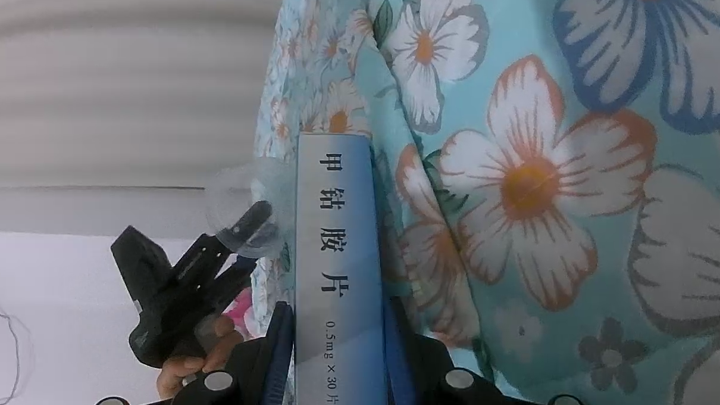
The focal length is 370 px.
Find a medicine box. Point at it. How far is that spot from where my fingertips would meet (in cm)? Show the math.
Where the fingertips would meet: at (337, 324), depth ≈ 12.9 cm
Medicine box: at (340, 300), depth ≈ 12.6 cm
Forward = object depth - fingertip depth = 12.6 - 12.9 = -0.3 cm
Right of the fingertips ≈ 0.1 cm
Down from the fingertips ≈ -0.9 cm
Total distance = √(forward² + right² + down²) = √((-0.3)² + 0.1² + (-0.9)²) = 1.0 cm
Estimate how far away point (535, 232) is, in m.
0.09
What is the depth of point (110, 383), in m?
1.50
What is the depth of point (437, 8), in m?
0.12
